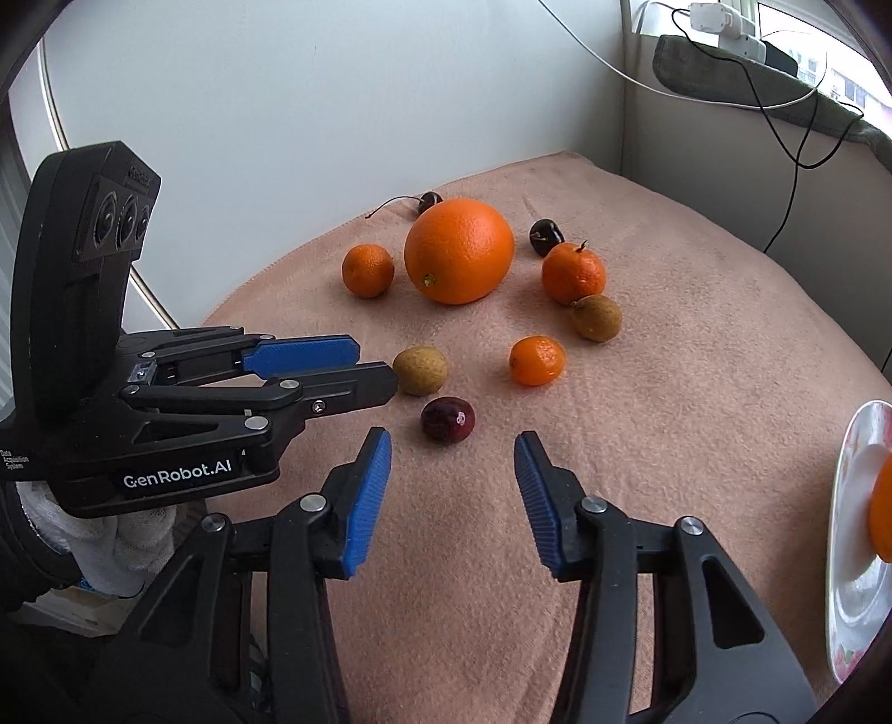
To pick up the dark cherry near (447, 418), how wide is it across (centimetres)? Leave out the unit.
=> 2.4
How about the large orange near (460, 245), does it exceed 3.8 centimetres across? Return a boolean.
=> True
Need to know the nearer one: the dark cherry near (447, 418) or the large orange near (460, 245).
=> dark cherry
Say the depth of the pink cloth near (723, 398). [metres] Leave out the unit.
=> 0.142
